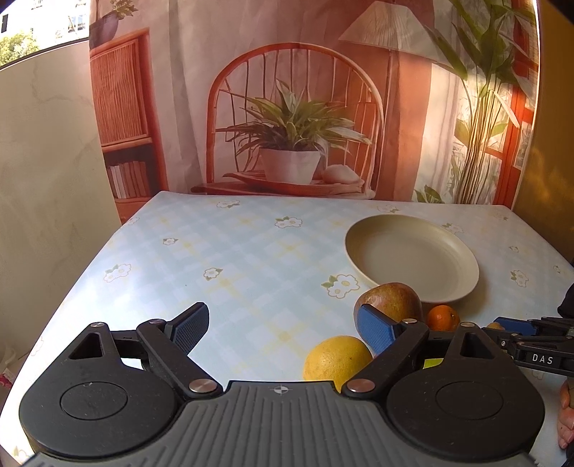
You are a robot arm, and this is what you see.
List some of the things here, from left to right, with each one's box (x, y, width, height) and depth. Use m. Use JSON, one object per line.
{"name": "yellow round fruit", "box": [303, 336, 69, 56], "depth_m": 0.181}
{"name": "beige plate", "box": [345, 214, 134, 89], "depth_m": 0.360}
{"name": "brown round fruit", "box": [354, 282, 69, 41], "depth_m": 0.219}
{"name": "small orange fruit", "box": [427, 305, 33, 27], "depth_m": 0.232}

